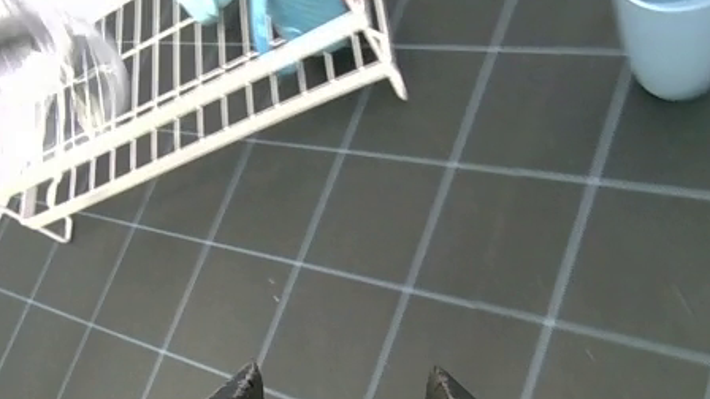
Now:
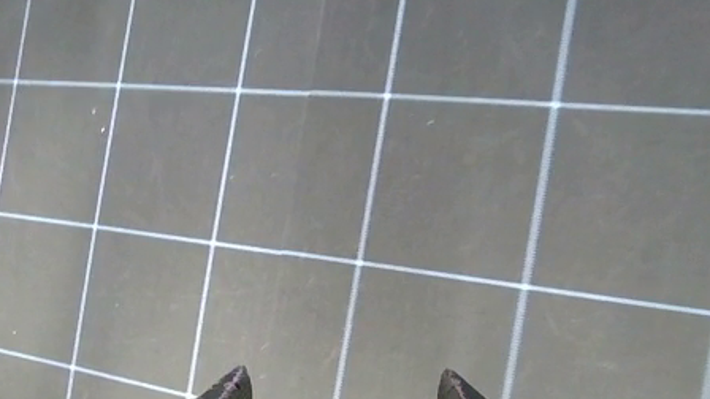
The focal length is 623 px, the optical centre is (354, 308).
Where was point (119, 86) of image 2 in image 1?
[299, 264]
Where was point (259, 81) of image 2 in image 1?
[428, 284]
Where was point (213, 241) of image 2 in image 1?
out of view
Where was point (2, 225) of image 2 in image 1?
[167, 363]
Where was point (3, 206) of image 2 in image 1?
[173, 347]
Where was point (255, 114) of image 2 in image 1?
[420, 313]
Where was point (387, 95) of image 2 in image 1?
[549, 320]
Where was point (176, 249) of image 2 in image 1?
out of view
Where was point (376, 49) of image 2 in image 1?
[543, 276]
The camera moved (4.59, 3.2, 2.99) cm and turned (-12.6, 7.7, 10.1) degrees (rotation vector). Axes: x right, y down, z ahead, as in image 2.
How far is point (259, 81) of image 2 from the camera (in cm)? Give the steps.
Match in image 1: (428, 284)
Lens distortion: small
Corrected for the turn = (428, 284) rotated by (12.6, -7.7, -10.1) degrees = (327, 139)
Parallax in x = 327 - 259 = 68 px
Pixels from centre = 327 - 354 = -27 px
Depth = (focal length * move right - pixels from centre * move ahead) / parallax = (623 * 4.59 - (-27) * 2.99) / 68 = (2859.57 - (-80.73)) / 68 = 2940.3 / 68 = 43.2 cm
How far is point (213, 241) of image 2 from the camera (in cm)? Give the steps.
Match in image 1: out of view, so can't triangulate
Depth: about 43.4 cm
